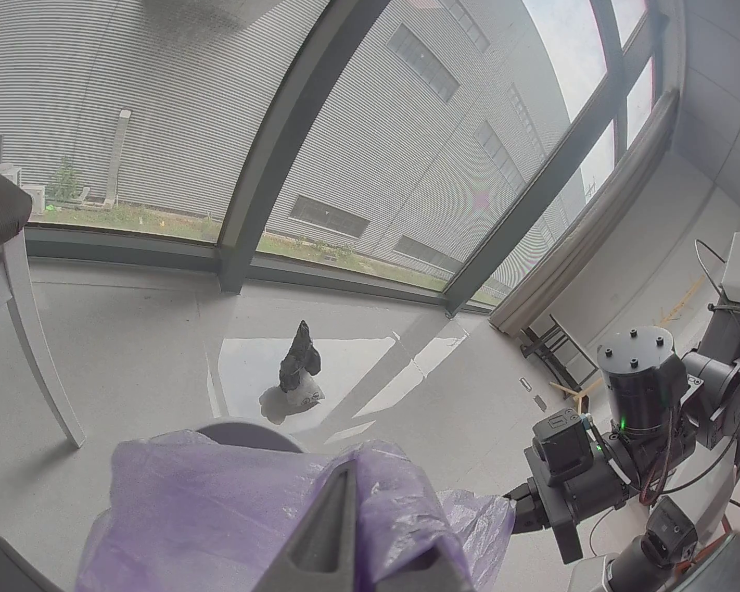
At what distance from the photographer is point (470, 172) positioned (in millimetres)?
1170

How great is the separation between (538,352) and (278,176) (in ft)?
9.71

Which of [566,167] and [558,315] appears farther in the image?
[558,315]

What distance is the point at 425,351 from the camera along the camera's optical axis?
3.934ft

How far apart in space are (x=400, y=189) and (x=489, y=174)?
536 mm

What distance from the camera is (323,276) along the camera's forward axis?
1.08 metres

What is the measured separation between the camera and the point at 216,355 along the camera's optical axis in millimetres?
598

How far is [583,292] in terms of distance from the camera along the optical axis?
250.5cm

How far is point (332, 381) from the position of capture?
2.472ft

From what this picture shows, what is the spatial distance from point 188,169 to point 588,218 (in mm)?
2589

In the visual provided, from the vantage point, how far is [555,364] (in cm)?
260.3

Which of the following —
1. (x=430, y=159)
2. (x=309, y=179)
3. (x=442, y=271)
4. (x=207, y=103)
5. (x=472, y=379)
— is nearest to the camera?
(x=207, y=103)

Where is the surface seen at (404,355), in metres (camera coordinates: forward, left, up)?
(1.076, -0.140, -0.240)

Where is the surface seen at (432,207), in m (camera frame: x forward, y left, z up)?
(1.209, -0.285, 0.407)

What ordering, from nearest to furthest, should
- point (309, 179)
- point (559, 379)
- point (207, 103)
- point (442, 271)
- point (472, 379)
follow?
point (207, 103)
point (309, 179)
point (472, 379)
point (442, 271)
point (559, 379)

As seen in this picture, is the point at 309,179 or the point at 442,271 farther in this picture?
the point at 442,271

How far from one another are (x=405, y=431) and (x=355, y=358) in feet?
0.95

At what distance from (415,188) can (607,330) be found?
110.65 inches

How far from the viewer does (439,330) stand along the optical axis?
58.31 inches

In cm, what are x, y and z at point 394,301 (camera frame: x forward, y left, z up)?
(142.6, -12.8, -3.0)

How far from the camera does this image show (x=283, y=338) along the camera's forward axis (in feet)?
2.55

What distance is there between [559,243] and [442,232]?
1361 mm

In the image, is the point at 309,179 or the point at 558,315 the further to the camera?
the point at 558,315
